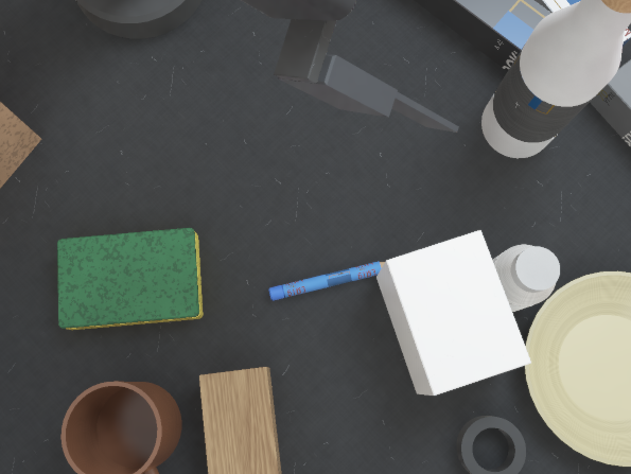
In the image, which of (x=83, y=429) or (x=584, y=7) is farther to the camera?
(x=83, y=429)

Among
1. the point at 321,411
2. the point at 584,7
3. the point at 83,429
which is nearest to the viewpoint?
the point at 584,7

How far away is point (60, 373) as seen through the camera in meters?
0.569

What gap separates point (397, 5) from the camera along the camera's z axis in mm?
632

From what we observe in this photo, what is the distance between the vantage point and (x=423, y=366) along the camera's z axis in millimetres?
490

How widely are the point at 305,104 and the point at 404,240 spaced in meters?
0.143

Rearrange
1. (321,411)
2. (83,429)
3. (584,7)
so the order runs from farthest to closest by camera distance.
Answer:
(321,411)
(83,429)
(584,7)

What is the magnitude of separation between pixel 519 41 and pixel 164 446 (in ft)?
1.355

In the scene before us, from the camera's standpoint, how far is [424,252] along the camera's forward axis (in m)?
0.504

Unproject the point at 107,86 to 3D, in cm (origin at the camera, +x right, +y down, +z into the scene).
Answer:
(-17.8, -12.9, 61.7)

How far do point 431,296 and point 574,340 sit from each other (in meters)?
0.150

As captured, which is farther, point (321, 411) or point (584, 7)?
point (321, 411)

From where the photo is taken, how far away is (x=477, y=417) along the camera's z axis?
0.560 meters

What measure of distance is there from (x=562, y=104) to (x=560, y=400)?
22.7cm

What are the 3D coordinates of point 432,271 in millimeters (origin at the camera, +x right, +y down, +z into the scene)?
(81, 24, 502)

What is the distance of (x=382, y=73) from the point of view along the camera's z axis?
61.9 cm

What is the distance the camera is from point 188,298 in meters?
0.556

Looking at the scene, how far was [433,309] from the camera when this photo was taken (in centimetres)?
49.7

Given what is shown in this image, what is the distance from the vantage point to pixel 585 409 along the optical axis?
0.561 metres

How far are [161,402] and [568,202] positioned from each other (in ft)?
1.183

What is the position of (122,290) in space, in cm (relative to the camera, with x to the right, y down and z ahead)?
(-14.9, 4.1, 55.8)

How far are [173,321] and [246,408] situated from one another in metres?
0.100

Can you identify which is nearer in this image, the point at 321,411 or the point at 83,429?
the point at 83,429
